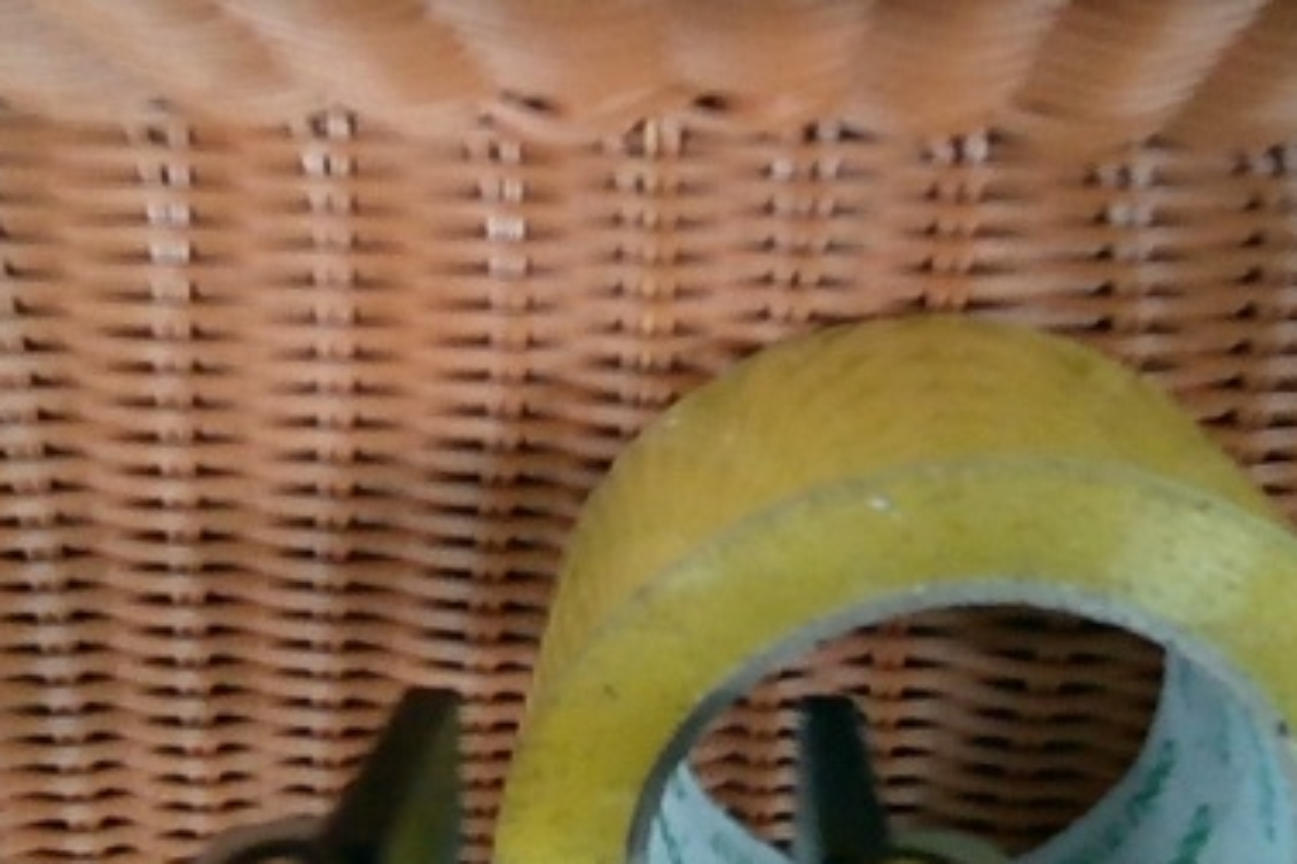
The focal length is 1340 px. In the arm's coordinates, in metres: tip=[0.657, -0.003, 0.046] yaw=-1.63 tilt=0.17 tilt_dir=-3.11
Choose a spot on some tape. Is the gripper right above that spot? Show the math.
Tape: pixel (899, 466)
Where the gripper would land: (625, 815)
Offset right in the image ≈ 0.031 m
Offset up in the image ≈ 0.049 m
Image right, in the arm's axes = (cos(yaw), sin(yaw)) = (cos(-1.63), sin(-1.63)) = (-0.059, -0.998)
Image up, in the arm's axes = (-sin(yaw), cos(yaw)) = (0.998, -0.059)
Move = offset right × image right + offset up × image up = 0.031 × (-0.059, -0.998) + 0.049 × (0.998, -0.059) = (0.047, -0.034) m
New position = tip + move = (0.657, -0.003) + (0.047, -0.034) = (0.704, -0.037) m
Length of the move = √(0.047² + (-0.034)²) = 0.058 m
Lined up (within 0.02 m)? 0.058 ≥ 0.02, so no
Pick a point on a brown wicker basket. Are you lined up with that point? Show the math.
Brown wicker basket: pixel (173, 201)
Where the gripper would land: (625, 815)
Offset right in the image ≈ -0.061 m
Offset up in the image ≈ 0.071 m
Image right, in the arm's axes = (cos(yaw), sin(yaw)) = (cos(-1.63), sin(-1.63)) = (-0.059, -0.998)
Image up, in the arm's axes = (-sin(yaw), cos(yaw)) = (0.998, -0.059)
Move = offset right × image right + offset up × image up = -0.061 × (-0.059, -0.998) + 0.071 × (0.998, -0.059) = (0.074, 0.057) m
New position = tip + move = (0.657, -0.003) + (0.074, 0.057) = (0.731, 0.054) m
Length of the move = √(0.074² + 0.057²) = 0.093 m
Lined up (within 0.02 m)? 0.093 ≥ 0.02, so no
